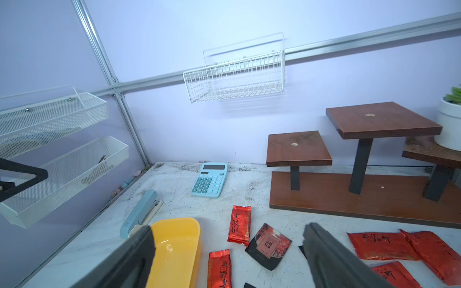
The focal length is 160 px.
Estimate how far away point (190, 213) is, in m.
0.544
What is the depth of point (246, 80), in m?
0.551
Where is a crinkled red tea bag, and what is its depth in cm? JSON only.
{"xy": [377, 246], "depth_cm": 34.4}
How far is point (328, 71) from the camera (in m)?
0.474
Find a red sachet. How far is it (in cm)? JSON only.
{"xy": [240, 217], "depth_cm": 45.0}
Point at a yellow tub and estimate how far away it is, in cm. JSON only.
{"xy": [176, 233], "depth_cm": 46.4}
